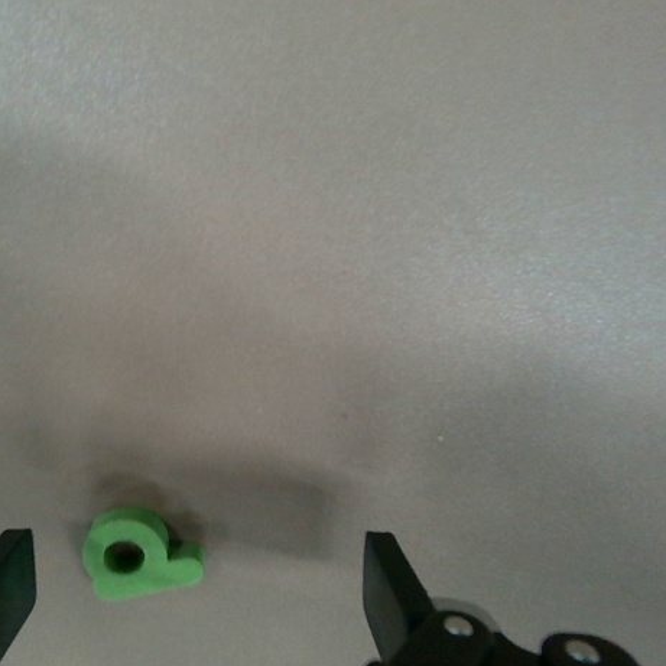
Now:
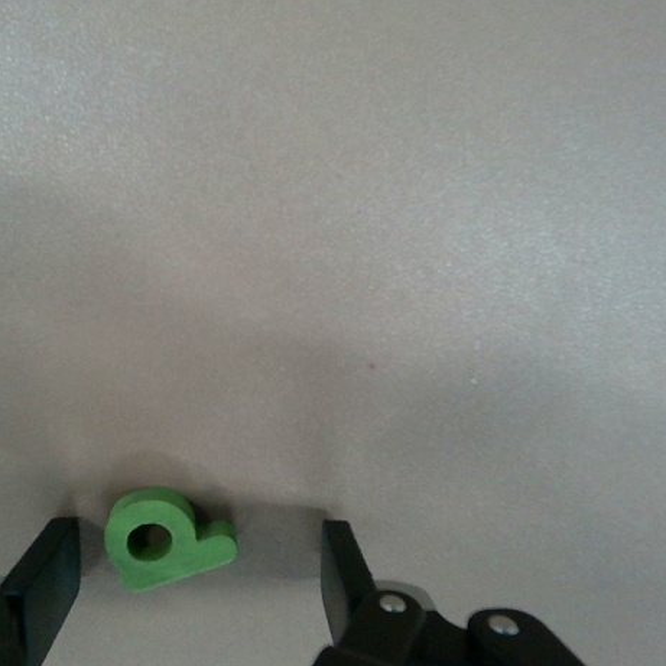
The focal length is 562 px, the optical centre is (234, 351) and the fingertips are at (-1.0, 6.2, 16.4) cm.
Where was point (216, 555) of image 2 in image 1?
[184, 576]
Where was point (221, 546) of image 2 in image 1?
[189, 568]
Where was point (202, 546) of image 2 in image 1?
[172, 566]
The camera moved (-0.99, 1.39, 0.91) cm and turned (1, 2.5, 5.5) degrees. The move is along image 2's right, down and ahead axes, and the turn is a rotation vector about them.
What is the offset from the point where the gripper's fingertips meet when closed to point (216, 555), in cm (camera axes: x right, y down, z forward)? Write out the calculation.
Same point in image 1: (184, 576)
Lens distortion: small
Without the rotation = (184, 576) rotated by (-1, -2.5, -5.5) degrees = (181, 593)
Parallax in y = 593 - 555 = 38 px
Pixels from centre = 593 - 351 = 242 px
Depth = (focal length * move down - pixels from centre * move ahead) / parallax = (562 * 1.39 - 242 * 0.91) / 38 = (781.18 - 220.22) / 38 = 560.96 / 38 = 14.8 cm
Right of the camera = (x - centre x) * depth / focal length = (216 - 234) * 14.8 / 562 = -0.5 cm
Down from the camera = (y - centre y) * depth / focal length = (555 - 351) * 14.8 / 562 = 5.4 cm
Offset = (right, down, depth) - fingertips = (-0.5, 5.4, 14.8) - (-1.0, 6.2, 16.4) = (0.5, -0.8, -1.6) cm
Would closing now pinch that exact spot? yes
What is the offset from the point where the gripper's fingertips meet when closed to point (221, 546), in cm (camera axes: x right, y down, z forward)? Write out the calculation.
Same point in image 1: (189, 568)
Lens distortion: small
Without the rotation = (189, 568) rotated by (-1, -2.5, -5.5) degrees = (186, 585)
Parallax in y = 585 - 546 = 39 px
Pixels from centre = 585 - 351 = 234 px
Depth = (focal length * move down - pixels from centre * move ahead) / parallax = (562 * 1.39 - 234 * 0.91) / 39 = (781.18 - 212.94) / 39 = 568.24 / 39 = 14.6 cm
Right of the camera = (x - centre x) * depth / focal length = (221 - 234) * 14.6 / 562 = -0.3 cm
Down from the camera = (y - centre y) * depth / focal length = (546 - 351) * 14.6 / 562 = 5.1 cm
Offset = (right, down, depth) - fingertips = (-0.3, 5.1, 14.6) - (-1.0, 6.2, 16.4) = (0.7, -1.1, -1.8) cm
Would closing now pinch that exact spot? maybe
